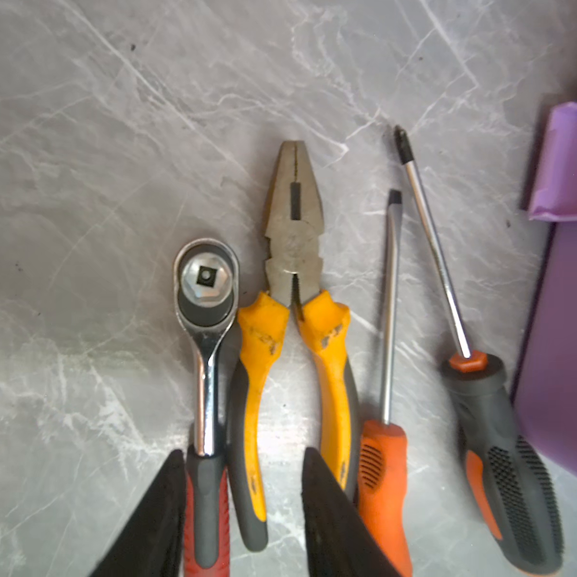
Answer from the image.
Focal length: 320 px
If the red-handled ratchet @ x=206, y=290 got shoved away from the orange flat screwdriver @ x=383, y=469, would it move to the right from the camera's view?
No

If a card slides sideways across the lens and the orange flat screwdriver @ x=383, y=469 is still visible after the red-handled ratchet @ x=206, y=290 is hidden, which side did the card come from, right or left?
Left

